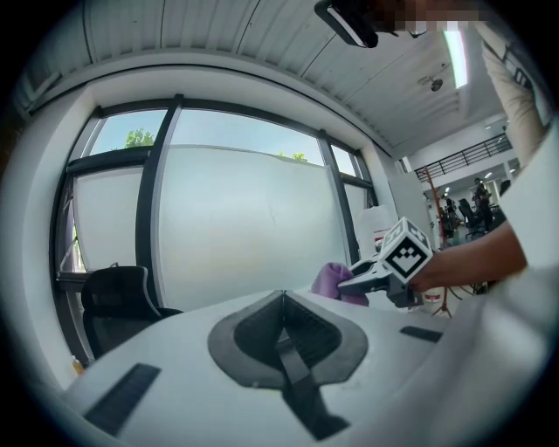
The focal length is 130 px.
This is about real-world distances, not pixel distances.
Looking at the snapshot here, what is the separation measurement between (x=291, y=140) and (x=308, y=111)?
43.0cm

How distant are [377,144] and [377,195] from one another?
1209 mm

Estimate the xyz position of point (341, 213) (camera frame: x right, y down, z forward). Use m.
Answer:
(0.689, -0.109, 1.447)

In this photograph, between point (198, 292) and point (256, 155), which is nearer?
point (198, 292)

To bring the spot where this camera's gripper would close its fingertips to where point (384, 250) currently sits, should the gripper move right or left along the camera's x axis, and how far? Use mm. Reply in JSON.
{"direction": "right", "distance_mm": 178}

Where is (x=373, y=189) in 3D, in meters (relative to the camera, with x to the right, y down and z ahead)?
(1.565, -0.565, 1.946)

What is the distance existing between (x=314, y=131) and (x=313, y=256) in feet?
5.42

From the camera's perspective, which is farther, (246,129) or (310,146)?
(310,146)

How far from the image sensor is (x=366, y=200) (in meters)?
1.94

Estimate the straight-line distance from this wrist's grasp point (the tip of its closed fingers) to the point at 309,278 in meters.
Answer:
1.11

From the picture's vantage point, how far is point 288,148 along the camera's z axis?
1.35 meters

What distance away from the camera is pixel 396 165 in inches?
104.39

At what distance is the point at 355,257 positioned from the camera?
52.81 inches

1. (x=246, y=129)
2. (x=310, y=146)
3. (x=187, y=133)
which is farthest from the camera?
(x=310, y=146)

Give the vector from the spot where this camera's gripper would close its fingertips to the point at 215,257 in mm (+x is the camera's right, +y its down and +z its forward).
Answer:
(-446, 179, 688)

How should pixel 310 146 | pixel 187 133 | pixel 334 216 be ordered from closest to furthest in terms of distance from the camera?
pixel 187 133 < pixel 334 216 < pixel 310 146

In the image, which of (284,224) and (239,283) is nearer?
(239,283)

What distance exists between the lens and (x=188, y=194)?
789 mm

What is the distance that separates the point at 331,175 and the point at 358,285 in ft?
5.04

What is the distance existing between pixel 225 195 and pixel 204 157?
1.198ft

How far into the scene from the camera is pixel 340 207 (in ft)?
4.79

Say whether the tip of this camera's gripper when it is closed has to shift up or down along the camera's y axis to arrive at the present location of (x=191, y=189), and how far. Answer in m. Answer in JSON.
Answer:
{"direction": "up", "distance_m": 0.286}

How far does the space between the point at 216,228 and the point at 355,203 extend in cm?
176.1

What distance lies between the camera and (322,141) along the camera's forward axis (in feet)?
5.26

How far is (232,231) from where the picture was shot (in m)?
0.89

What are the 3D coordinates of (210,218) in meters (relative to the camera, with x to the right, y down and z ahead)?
(-0.489, -0.028, 0.833)

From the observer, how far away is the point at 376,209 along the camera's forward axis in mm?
796
